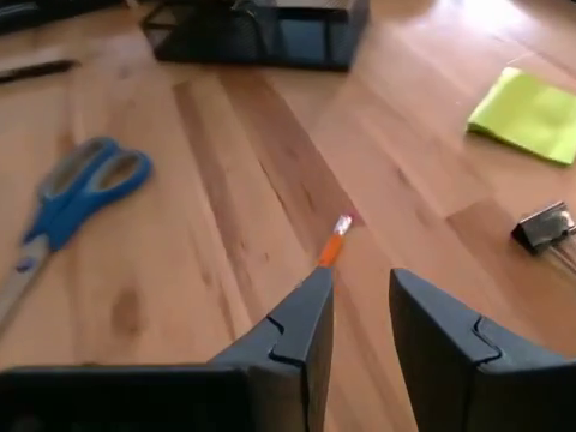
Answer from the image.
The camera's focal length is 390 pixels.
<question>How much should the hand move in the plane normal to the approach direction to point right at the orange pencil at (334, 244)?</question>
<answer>0.8 centimeters to the left, 4.5 centimeters down</answer>
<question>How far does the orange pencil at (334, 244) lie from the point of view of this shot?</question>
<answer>24.2 centimeters</answer>
